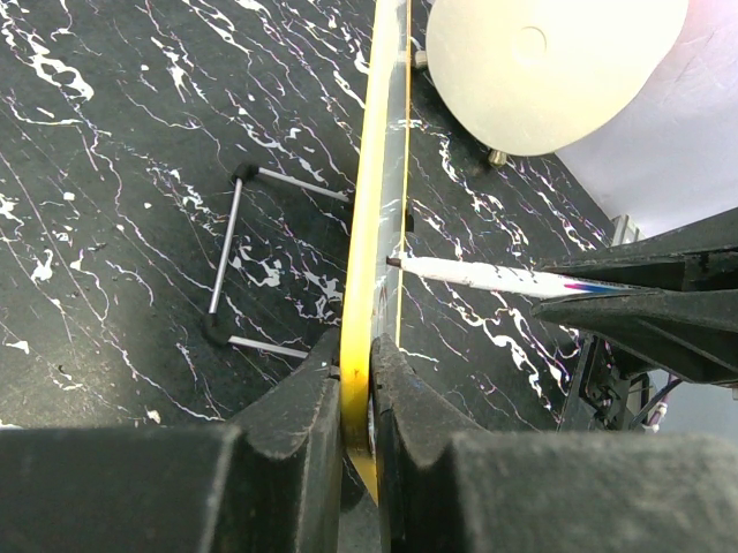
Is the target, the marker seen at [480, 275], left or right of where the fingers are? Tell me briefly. Going by the photo, right.
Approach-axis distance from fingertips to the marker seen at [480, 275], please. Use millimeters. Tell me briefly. Approximately 43 millimeters.
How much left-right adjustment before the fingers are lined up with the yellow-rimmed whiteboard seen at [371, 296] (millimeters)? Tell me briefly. Probably 4 millimeters right.
